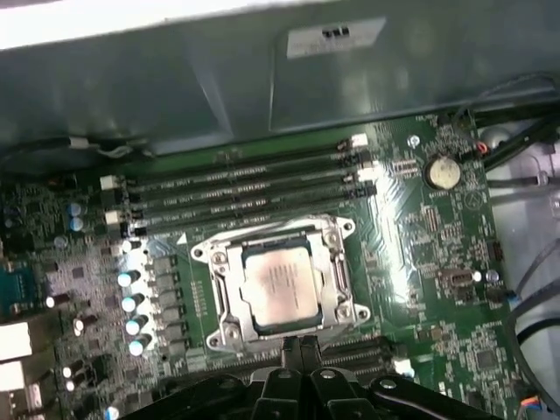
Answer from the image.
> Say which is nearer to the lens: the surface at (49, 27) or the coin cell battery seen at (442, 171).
Should be the surface at (49, 27).
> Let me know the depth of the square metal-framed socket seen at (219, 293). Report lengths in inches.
Approximately 8.4 inches.
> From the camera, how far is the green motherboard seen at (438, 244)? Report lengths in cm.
Its depth is about 22.4 centimetres.
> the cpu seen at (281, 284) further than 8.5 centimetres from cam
yep
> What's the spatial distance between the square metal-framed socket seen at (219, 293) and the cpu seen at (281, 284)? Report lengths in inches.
It comes to 1.5 inches.
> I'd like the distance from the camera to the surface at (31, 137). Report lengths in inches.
6.0 inches, roughly.
